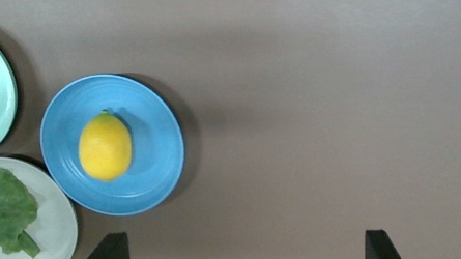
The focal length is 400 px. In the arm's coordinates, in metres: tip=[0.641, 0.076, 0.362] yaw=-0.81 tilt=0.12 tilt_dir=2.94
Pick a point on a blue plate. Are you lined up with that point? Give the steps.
Blue plate: pixel (149, 181)
Spot straight below the gripper: (292, 83)
Error right in the image ≈ -0.198 m
Error up in the image ≈ -0.134 m
Image right, in the arm's axes = (cos(yaw), sin(yaw)) = (cos(-0.81), sin(-0.81)) = (0.689, -0.724)
Image up, in the arm's axes = (-sin(yaw), cos(yaw)) = (0.724, 0.689)
Move = error right * image right + error up * image up = -0.198 * (0.689, -0.724) + (-0.134) * (0.724, 0.689) = (-0.233, 0.051) m
Target = tip + move = (0.641, 0.076) + (-0.233, 0.051) = (0.408, 0.127) m
Distance to move = sqrt((-0.233)^2 + 0.051^2) = 0.239 m
Lined up (within 0.02 m)? 0.239 >= 0.02, so no
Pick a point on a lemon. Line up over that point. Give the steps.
Lemon: pixel (105, 141)
Spot straight below the gripper: (292, 83)
Error right in the image ≈ -0.229 m
Error up in the image ≈ -0.061 m
Image right, in the arm's axes = (cos(yaw), sin(yaw)) = (cos(-0.81), sin(-0.81)) = (0.689, -0.724)
Image up, in the arm's axes = (-sin(yaw), cos(yaw)) = (0.724, 0.689)
Move = error right * image right + error up * image up = -0.229 * (0.689, -0.724) + (-0.061) * (0.724, 0.689) = (-0.202, 0.124) m
Target = tip + move = (0.641, 0.076) + (-0.202, 0.124) = (0.439, 0.200) m
Distance to move = sqrt((-0.202)^2 + 0.124^2) = 0.237 m
Lined up before moving (within 0.02 m)? 0.237 >= 0.02, so no
